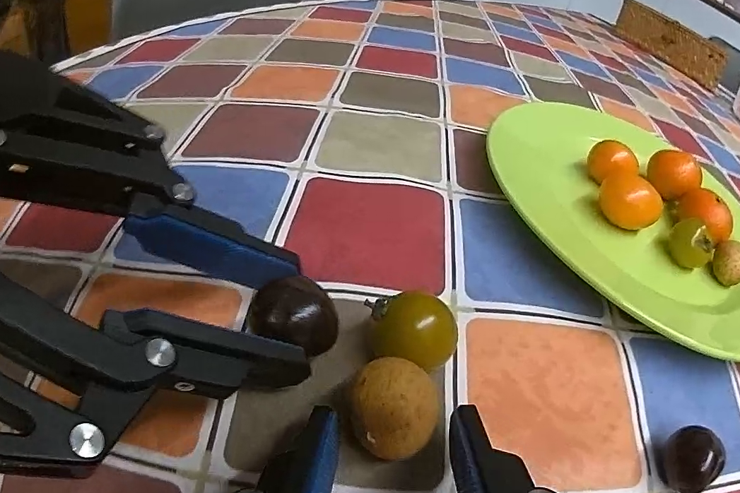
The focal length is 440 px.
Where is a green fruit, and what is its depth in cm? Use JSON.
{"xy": [691, 245], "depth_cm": 19.4}
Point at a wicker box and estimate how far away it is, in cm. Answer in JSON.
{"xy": [640, 25], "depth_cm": 66.6}
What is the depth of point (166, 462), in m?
0.11
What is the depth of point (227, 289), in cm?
15.9
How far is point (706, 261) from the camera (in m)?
0.20
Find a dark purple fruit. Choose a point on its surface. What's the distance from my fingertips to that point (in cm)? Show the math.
Where the fingertips would meet: pixel (397, 420), depth ≈ 12.9 cm
Dark purple fruit: pixel (290, 309), depth ≈ 12.7 cm
Forward = object depth − fingertip depth = 12.7 − 12.9 = -0.2 cm
Right of the fingertips ≈ -3.2 cm
Down from the fingertips ≈ -3.4 cm
Straight-line distance = √(forward² + right² + down²) = √((-0.2)² + (-3.2)² + (-3.4)²) = 4.7 cm
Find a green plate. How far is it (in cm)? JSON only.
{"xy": [538, 146], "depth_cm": 24.5}
